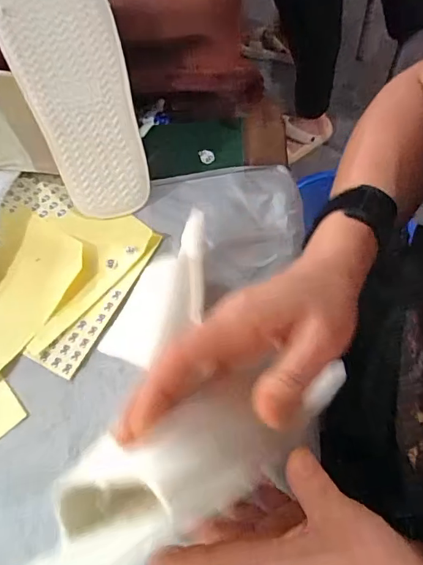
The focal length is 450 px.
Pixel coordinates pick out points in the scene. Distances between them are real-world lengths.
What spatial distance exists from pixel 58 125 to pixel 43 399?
268 millimetres

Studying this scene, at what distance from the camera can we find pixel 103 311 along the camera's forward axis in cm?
46.8

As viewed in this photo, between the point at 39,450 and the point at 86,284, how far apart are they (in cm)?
16.2

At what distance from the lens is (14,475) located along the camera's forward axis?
420 millimetres

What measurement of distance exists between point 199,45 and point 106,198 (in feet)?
0.616

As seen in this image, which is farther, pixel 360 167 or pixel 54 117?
pixel 54 117

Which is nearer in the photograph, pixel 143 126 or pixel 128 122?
pixel 128 122

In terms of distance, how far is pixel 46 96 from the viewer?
0.470m

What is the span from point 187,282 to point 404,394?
21.6 centimetres

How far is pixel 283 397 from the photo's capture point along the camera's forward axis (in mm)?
217

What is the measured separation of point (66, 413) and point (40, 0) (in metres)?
0.386

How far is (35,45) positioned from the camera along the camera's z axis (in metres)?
0.463

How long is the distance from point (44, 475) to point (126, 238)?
240mm

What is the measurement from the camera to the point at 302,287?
243 mm

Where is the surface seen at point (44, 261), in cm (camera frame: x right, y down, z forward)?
(-17.0, -2.0, 50.0)

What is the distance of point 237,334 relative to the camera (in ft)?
0.767

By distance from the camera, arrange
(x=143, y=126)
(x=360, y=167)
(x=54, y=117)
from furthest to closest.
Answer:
(x=143, y=126) → (x=54, y=117) → (x=360, y=167)

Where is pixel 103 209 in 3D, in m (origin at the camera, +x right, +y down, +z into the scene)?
(-0.111, -0.077, 0.506)

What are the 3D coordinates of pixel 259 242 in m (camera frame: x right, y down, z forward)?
(0.053, -0.041, 0.470)

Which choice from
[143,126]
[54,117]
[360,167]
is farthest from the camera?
[143,126]

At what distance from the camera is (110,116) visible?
1.567 feet

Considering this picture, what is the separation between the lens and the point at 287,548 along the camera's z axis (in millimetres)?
255
